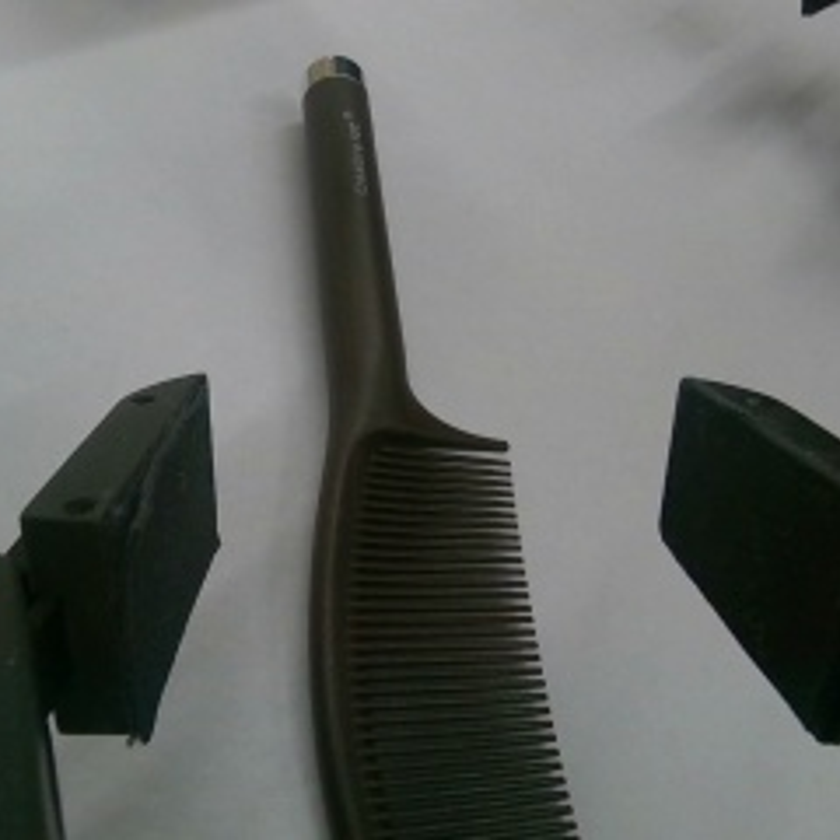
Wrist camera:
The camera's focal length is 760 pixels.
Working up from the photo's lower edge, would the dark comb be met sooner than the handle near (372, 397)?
Yes.
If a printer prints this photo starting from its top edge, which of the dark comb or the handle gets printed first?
The handle.
